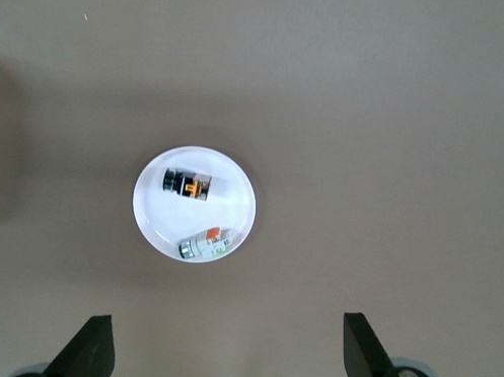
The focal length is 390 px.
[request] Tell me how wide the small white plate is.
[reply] 186 millimeters
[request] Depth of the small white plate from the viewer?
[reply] 609 millimeters
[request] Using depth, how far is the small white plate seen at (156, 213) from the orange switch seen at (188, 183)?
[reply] 87 millimeters
